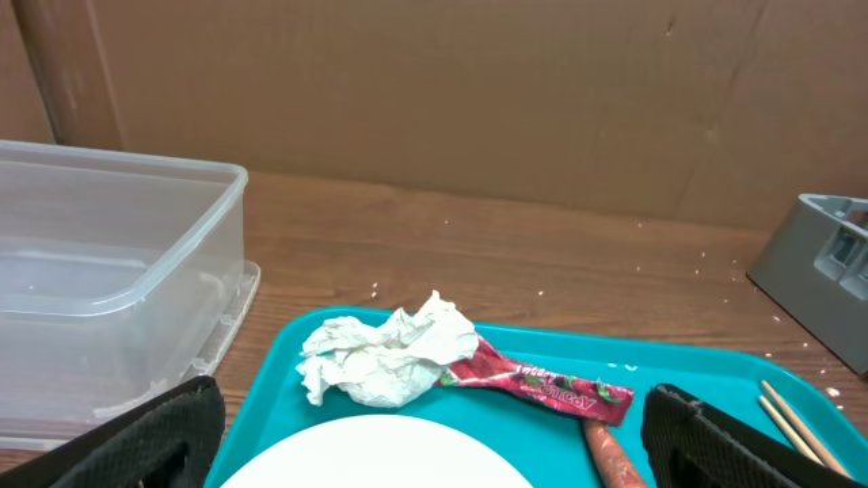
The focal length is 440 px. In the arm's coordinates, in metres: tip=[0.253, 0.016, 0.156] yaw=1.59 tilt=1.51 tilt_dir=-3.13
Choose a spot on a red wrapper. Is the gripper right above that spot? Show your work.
Red wrapper: pixel (549, 391)
Spot straight below the gripper: below the picture
Offset right in the picture ≈ 0.094 m
Offset up in the picture ≈ 0.138 m
Picture right, in the arm's axes = (cos(yaw), sin(yaw)) = (cos(1.59), sin(1.59)) = (-0.019, 1.000)
Picture up, in the arm's axes = (-sin(yaw), cos(yaw)) = (-1.000, -0.019)
Move = offset right * picture right + offset up * picture up = 0.094 * (-0.019, 1.000) + 0.138 * (-1.000, -0.019) = (-0.140, 0.091) m
Target = tip + move = (0.253, 0.016) + (-0.140, 0.091) = (0.113, 0.107) m
Distance to move = sqrt((-0.140)^2 + 0.091^2) = 0.167 m
Lined up (within 0.02 m)? 0.167 >= 0.02, so no
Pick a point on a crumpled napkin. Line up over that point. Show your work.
Crumpled napkin: pixel (387, 355)
Spot straight below the gripper: below the picture
Offset right in the picture ≈ -0.014 m
Offset up in the picture ≈ 0.139 m
Picture right, in the arm's axes = (cos(yaw), sin(yaw)) = (cos(1.59), sin(1.59)) = (-0.019, 1.000)
Picture up, in the arm's axes = (-sin(yaw), cos(yaw)) = (-1.000, -0.019)
Move = offset right * picture right + offset up * picture up = -0.014 * (-0.019, 1.000) + 0.139 * (-1.000, -0.019) = (-0.139, -0.017) m
Target = tip + move = (0.253, 0.016) + (-0.139, -0.017) = (0.114, -0.001) m
Distance to move = sqrt((-0.139)^2 + (-0.017)^2) = 0.140 m
Already lined up (within 0.02 m)? 0.140 >= 0.02, so no
